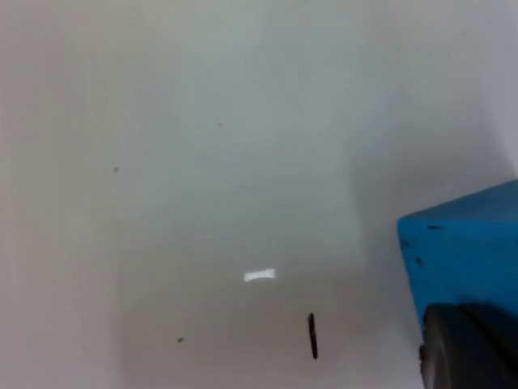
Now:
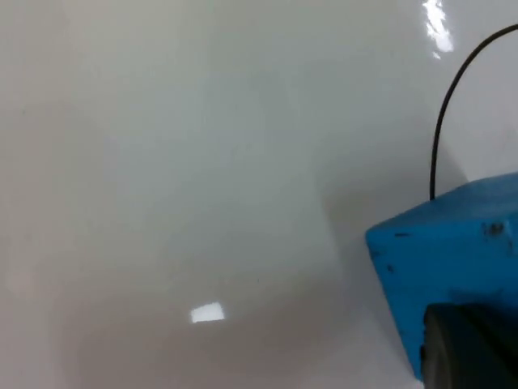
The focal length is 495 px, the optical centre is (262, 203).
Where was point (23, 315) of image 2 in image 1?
[274, 179]
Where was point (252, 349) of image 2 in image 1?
hidden
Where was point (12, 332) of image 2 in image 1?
[265, 191]
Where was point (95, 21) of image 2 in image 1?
out of view
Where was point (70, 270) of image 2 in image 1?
[311, 151]
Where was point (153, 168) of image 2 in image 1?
[381, 78]
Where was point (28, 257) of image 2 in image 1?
[283, 133]
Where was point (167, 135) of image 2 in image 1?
[396, 52]
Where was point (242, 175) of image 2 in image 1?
[449, 100]
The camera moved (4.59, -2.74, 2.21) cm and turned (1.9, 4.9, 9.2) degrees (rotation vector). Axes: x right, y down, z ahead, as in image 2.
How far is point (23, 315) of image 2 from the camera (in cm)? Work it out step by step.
Same point in image 1: (274, 179)
Lens distortion: small
With the camera's turn undone = (274, 179) rotated by (-1.9, -4.9, -9.2) degrees = (229, 197)
Disparity in x = 229 - 23 = 206 px
Pixels from centre = 229 - 262 = -33 px
Depth = (focal length * move right - pixels from centre * move ahead) / disparity = (495 * 4.59 - (-33) * 2.21) / 206 = (2272.05 - (-72.93)) / 206 = 2344.98 / 206 = 11.4 cm
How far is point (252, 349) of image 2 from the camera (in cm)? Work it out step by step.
Same point in image 1: hidden, so can't triangulate
Depth ~ 13.7 cm
